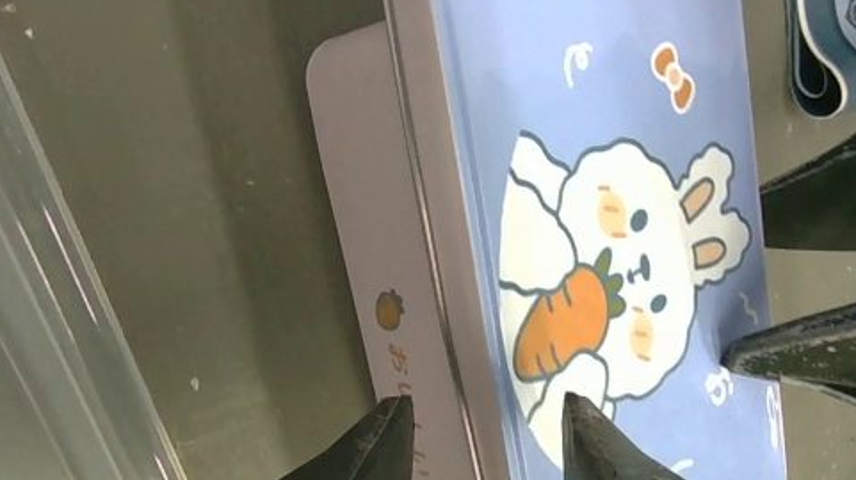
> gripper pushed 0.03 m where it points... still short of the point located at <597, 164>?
yes
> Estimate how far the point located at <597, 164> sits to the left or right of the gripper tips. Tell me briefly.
Roughly 0.027 m right.
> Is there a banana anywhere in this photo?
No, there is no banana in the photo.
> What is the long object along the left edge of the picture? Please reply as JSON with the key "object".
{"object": "a clear, see-through plastic item with long straight edges"}
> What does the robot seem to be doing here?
It seems to be reaching in to grip or handle a case with a cartoon bunny on it.
